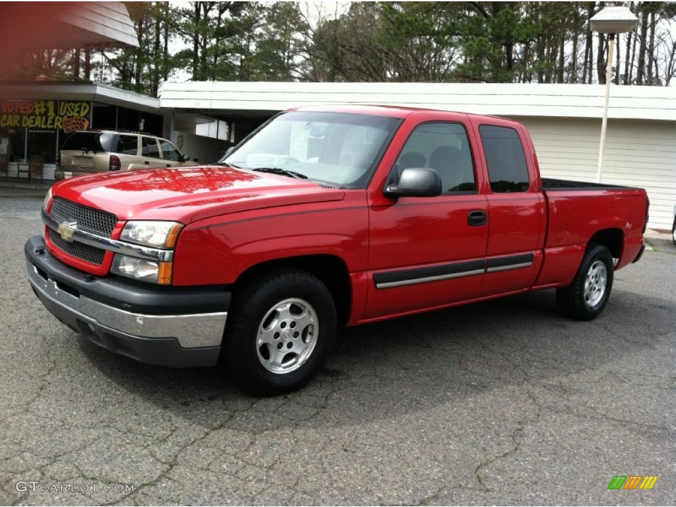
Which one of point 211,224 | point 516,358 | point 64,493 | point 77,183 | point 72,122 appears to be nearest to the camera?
point 64,493

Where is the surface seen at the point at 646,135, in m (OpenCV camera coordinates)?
(8.14, -3.13, 16.61)

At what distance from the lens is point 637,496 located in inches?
118

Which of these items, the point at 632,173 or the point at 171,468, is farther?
the point at 632,173

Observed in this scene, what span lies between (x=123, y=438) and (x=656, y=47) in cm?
3717

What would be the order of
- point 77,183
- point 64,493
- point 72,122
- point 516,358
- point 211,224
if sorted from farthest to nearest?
1. point 72,122
2. point 516,358
3. point 77,183
4. point 211,224
5. point 64,493

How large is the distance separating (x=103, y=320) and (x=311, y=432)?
1270 mm

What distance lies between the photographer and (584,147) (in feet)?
55.9

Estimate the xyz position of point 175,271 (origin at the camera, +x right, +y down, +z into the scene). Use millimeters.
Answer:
(-846, 94, 3271)

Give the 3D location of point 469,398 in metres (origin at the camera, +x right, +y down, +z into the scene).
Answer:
(0.84, 0.93, 4.03)

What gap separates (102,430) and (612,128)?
54.7ft

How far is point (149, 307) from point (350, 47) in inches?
1202

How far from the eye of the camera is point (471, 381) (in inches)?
170

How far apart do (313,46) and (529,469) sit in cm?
3230

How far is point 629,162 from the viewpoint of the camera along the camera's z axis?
16812 mm

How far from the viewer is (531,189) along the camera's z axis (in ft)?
17.5

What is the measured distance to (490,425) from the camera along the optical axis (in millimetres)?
3664

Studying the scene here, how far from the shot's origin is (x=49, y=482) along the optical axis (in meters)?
2.71

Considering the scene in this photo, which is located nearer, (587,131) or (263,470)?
(263,470)

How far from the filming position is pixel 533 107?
1673 cm

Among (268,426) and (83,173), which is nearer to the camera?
(268,426)

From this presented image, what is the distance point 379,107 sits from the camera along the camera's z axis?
4867 mm

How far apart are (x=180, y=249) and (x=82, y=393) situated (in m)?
1.11
